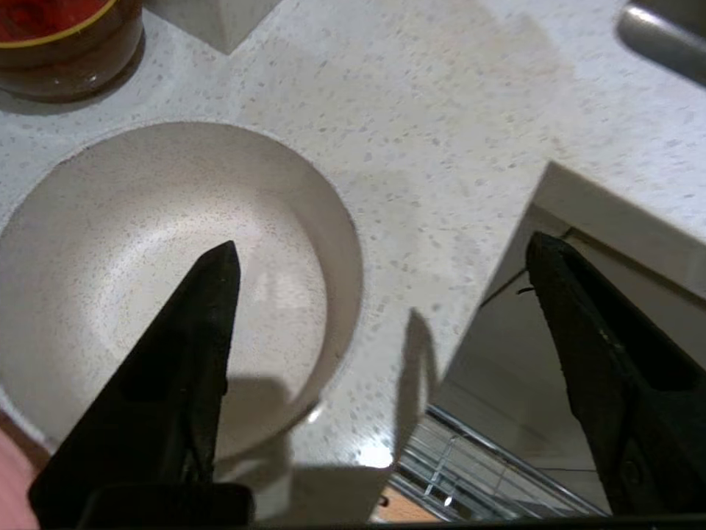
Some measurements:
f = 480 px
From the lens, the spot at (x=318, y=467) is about 18.9 centimeters away.
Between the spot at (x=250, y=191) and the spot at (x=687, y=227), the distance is 23.5 centimeters.
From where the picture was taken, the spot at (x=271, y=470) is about 18.7 centimeters away.
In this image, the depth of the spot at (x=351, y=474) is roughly 19.0 centimeters.
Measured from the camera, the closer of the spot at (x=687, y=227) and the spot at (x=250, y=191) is the spot at (x=250, y=191).
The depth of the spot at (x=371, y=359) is 21.0 centimeters.
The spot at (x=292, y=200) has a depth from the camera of 20.9 centimeters.
